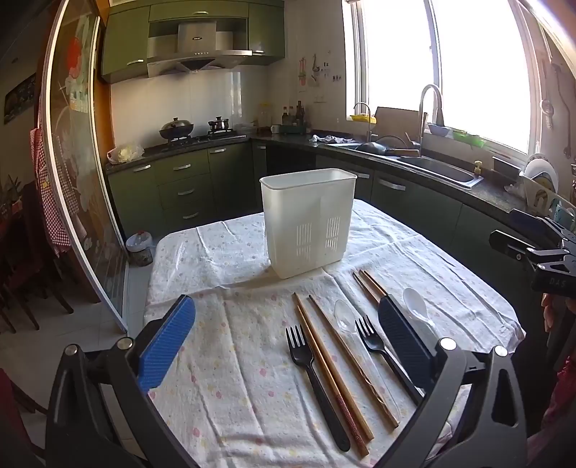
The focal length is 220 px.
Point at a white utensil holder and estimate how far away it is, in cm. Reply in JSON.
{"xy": [307, 223], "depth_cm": 32.7}
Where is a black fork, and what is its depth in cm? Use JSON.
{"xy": [314, 378], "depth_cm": 21.2}
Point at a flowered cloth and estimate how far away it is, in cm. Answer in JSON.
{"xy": [233, 378], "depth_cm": 21.4}
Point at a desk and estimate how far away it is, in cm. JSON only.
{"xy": [223, 259], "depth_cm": 41.9}
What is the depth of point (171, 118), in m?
1.804
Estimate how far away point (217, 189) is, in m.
1.885
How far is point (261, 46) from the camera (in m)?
1.561
